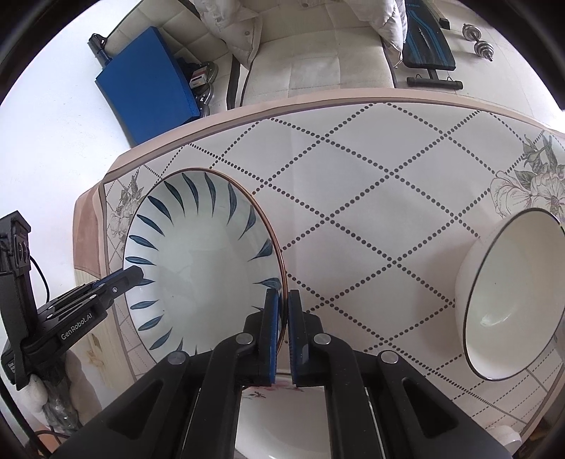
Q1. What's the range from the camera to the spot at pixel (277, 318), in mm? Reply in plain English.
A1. The camera depth at the spot at pixel (277, 318) is 96mm.

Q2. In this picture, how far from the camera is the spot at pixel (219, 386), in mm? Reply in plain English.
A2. From where the picture was taken, the spot at pixel (219, 386) is about 51mm away.

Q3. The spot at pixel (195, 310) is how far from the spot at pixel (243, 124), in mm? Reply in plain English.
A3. The spot at pixel (243, 124) and the spot at pixel (195, 310) sit about 185mm from each other.

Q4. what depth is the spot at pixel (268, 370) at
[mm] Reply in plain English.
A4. In camera coordinates, the spot at pixel (268, 370) has a depth of 65mm.

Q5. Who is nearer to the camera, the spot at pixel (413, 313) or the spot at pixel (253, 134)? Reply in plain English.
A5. Depth-wise, of the spot at pixel (413, 313) and the spot at pixel (253, 134), the nearer is the spot at pixel (413, 313).

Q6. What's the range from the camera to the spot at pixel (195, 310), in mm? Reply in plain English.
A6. The distance from the camera to the spot at pixel (195, 310) is 177mm.

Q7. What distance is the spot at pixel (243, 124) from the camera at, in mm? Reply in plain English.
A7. Measured from the camera, the spot at pixel (243, 124) is 197mm away.

